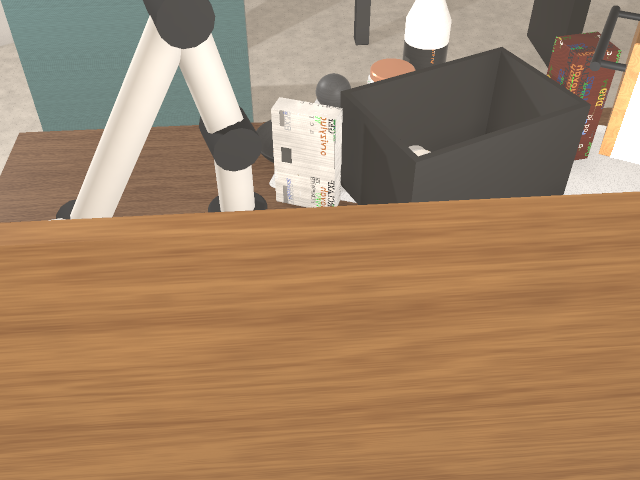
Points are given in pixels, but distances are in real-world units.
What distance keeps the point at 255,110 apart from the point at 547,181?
201.9 centimetres

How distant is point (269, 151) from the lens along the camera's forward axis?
3.864 feet

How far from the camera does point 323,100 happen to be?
1257 mm

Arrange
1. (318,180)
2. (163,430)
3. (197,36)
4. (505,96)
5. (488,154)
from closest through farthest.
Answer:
(163,430) < (197,36) < (488,154) < (318,180) < (505,96)

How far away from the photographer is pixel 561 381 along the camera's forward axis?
51.0cm

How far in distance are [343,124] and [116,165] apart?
0.34 meters

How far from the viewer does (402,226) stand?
15.45 inches

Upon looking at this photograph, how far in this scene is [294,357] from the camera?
0.47 metres

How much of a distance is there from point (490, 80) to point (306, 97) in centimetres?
192.2

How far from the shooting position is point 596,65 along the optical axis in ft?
2.38

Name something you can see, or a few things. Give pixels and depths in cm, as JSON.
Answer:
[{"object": "box", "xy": [307, 152], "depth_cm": 100.8}]

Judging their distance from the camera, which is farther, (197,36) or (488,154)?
(488,154)

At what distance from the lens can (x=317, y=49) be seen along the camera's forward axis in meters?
3.32

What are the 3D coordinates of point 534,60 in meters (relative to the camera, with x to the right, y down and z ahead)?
(1.011, -0.846, 3.234)

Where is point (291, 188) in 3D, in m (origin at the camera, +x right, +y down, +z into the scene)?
(-0.044, -0.080, 1.064)

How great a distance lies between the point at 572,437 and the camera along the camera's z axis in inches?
22.27

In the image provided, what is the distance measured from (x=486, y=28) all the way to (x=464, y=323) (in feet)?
10.87

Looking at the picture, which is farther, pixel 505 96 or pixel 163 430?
pixel 505 96
